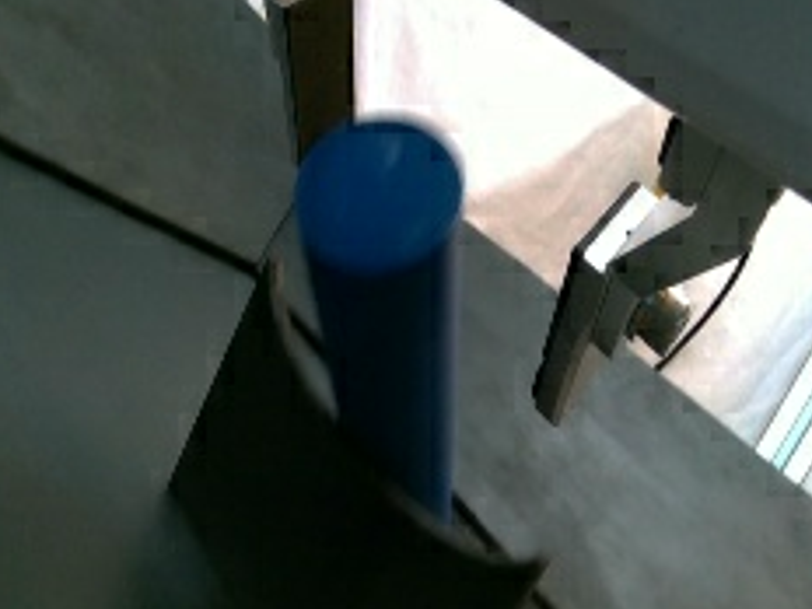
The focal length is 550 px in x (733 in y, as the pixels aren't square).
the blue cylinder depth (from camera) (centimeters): 12.7
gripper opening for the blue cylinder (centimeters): 3.3
